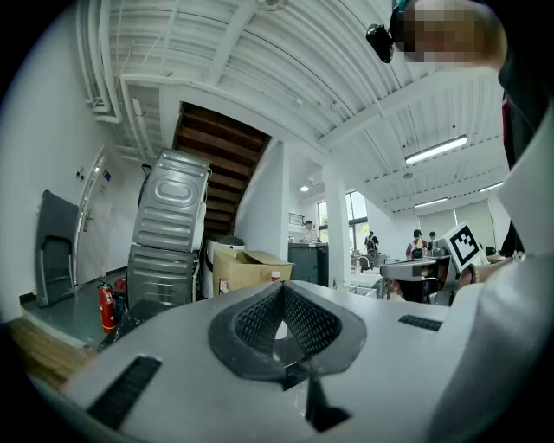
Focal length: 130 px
Input: I want the one farther from the camera, the spot at (213, 226) or the spot at (382, 266).
Output: The spot at (213, 226)
Input: What's the distance from my viewpoint to the spot at (361, 189)? No need to be exact.
Output: Around 10 ft
Input: What's farther from the viewpoint: the spot at (293, 144) or the spot at (260, 255)?
Output: The spot at (293, 144)
